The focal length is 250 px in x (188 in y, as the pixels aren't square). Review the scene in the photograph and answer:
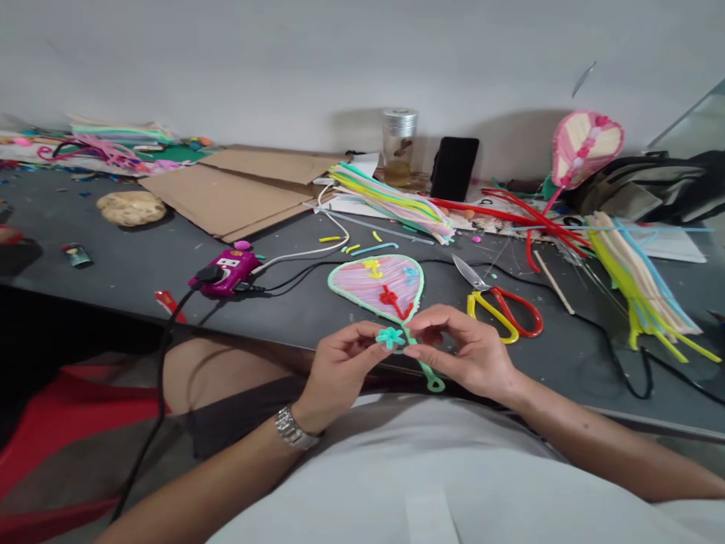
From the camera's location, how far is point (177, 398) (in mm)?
365

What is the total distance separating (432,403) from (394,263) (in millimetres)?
265

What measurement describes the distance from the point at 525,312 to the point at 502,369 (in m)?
0.190

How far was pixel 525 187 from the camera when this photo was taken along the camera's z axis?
51.3cm

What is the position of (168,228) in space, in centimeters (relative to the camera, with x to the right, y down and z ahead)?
(-38.4, -11.7, 53.1)

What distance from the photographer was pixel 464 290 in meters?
0.387

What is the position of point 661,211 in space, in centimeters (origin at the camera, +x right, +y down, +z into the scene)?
(61.2, -16.3, 44.5)

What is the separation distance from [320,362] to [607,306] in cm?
44.8

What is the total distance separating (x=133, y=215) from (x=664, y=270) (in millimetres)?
988

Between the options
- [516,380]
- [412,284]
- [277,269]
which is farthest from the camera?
[277,269]

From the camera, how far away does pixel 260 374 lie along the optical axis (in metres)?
0.387

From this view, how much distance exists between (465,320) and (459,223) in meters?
0.348

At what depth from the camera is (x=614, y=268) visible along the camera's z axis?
377mm

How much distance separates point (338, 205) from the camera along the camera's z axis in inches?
21.21

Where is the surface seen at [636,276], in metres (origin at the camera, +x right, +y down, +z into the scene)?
(0.437, 0.010, 0.351)

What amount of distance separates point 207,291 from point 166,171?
0.477 m

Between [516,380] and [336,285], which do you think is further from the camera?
[336,285]

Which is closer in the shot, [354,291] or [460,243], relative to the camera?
[354,291]

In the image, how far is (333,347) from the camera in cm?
26.2

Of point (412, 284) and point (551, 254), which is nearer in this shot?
point (412, 284)

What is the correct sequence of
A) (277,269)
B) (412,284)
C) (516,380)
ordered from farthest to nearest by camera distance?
1. (277,269)
2. (412,284)
3. (516,380)

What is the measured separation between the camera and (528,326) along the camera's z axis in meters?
0.337

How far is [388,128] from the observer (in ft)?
1.583
